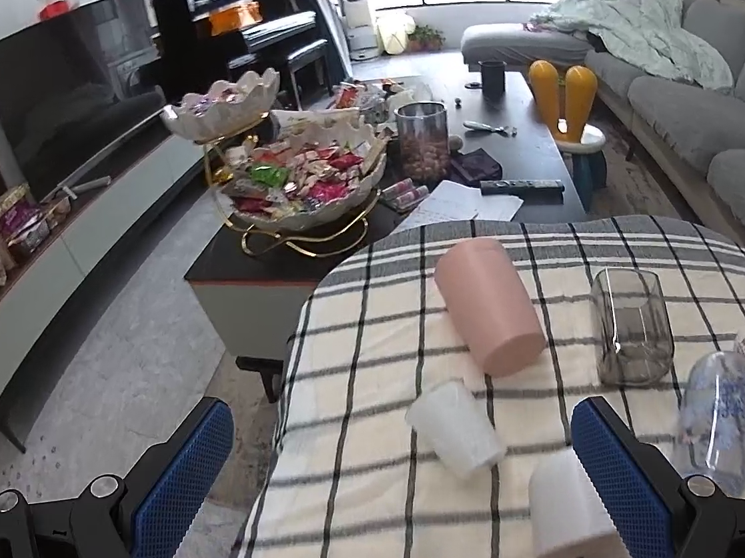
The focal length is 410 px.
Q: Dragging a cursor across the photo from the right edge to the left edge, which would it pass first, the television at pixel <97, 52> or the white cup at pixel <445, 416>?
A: The white cup.
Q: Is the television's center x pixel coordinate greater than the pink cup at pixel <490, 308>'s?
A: No.
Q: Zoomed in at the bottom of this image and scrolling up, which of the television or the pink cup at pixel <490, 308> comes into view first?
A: The pink cup.
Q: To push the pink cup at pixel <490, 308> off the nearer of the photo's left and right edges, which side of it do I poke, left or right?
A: Left.
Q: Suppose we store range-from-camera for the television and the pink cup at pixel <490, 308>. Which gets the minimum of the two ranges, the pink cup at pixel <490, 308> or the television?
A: The pink cup.
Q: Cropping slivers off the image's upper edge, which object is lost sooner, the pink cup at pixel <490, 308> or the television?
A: The television.
